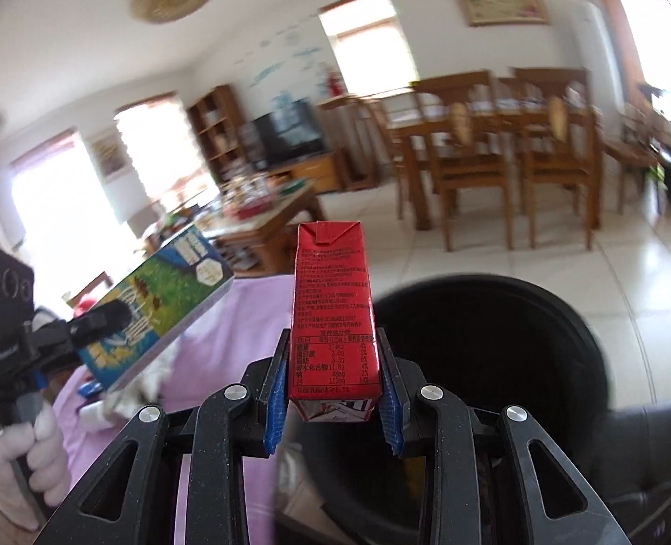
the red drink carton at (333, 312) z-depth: 11.9 centimeters.
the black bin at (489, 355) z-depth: 29.2 centimeters.
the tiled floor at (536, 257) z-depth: 136.0 centimeters.
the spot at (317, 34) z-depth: 269.8 centimeters.
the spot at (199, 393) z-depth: 29.6 centimeters.
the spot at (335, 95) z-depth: 282.1 centimeters.
